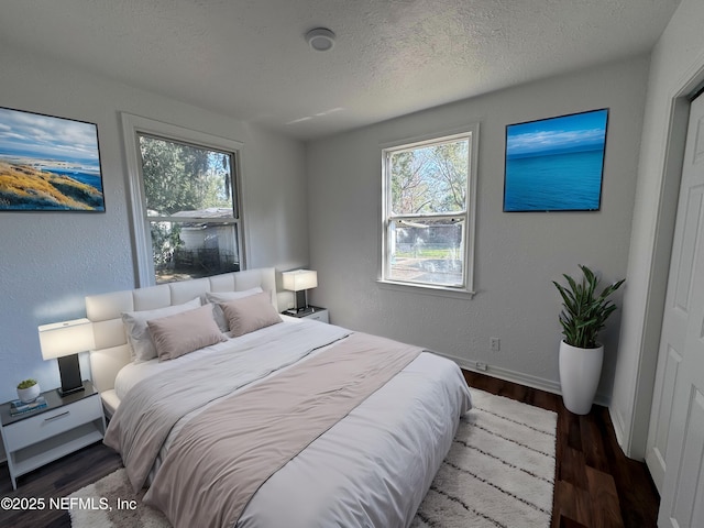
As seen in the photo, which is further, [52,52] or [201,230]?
[201,230]

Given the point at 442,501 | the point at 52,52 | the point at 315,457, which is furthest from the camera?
the point at 52,52

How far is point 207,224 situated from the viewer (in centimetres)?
304

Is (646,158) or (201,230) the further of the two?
(201,230)

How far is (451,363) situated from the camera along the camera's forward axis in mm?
2133

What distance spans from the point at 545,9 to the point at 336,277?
3020 mm

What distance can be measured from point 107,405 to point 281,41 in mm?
2641

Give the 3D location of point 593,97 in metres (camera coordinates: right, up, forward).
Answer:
(1.77, 1.22, 2.23)

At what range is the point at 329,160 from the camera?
148 inches

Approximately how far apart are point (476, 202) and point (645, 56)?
4.56 feet

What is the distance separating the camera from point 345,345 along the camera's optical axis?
2.32m

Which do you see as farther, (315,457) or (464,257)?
(464,257)

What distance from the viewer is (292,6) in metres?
1.57

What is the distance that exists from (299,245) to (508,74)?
279 cm

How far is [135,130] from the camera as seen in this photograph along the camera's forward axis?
246 centimetres

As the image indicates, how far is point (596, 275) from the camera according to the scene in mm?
2332

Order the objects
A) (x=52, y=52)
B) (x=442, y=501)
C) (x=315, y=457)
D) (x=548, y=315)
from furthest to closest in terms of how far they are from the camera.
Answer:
(x=548, y=315)
(x=52, y=52)
(x=442, y=501)
(x=315, y=457)

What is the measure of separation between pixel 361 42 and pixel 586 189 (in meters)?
1.94

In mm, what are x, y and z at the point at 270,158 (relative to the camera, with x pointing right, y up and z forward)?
(-947, 1214, 3521)

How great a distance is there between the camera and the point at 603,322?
2301 mm

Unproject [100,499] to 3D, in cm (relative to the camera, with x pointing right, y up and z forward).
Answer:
(-132, -124, 161)

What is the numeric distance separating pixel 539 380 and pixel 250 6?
336 cm

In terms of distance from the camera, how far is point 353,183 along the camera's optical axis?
11.8 feet
